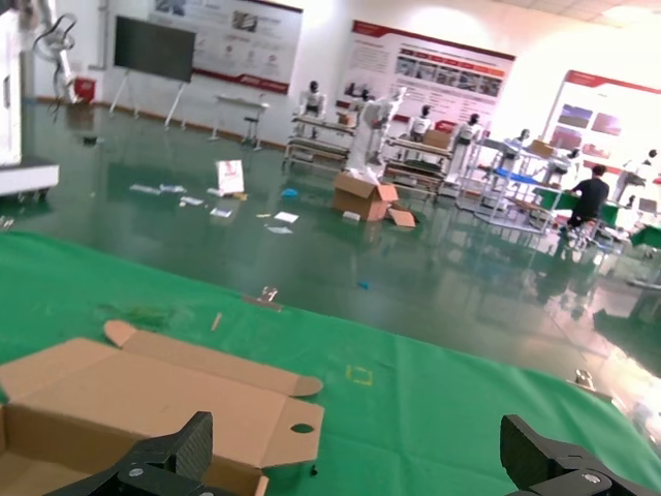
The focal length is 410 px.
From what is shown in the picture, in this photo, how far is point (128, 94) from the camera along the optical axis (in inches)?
264.44

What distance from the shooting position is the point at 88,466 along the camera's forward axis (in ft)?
1.19

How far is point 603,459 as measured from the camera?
1.762 ft

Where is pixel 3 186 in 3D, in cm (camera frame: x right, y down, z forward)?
(-189.4, -36.7, 230.1)

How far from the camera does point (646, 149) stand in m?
6.26

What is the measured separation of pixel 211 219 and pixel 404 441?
11.112 feet

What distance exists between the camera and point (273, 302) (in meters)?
0.74

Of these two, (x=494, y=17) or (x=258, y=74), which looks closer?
(x=494, y=17)

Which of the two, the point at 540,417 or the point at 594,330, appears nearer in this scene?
the point at 540,417

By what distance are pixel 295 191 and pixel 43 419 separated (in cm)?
506.5

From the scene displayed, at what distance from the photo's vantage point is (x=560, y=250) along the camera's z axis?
222.69 inches

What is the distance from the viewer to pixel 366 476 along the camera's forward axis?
42.9 centimetres

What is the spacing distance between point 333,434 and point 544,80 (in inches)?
280.74

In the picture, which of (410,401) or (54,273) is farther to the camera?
(54,273)

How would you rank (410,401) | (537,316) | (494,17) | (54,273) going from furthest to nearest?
(494,17) → (537,316) → (54,273) → (410,401)

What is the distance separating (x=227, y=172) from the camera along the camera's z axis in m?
3.99

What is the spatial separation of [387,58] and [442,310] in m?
4.85

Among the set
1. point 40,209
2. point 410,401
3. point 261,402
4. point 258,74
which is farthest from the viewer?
point 258,74

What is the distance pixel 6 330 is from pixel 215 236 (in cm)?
284.2

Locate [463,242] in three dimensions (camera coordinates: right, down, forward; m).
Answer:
(1.596, -0.098, 4.950)

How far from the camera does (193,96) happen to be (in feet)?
22.21

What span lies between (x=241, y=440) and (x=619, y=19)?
7734 mm

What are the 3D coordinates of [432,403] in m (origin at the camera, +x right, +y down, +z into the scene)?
(0.141, 0.218, 0.573)
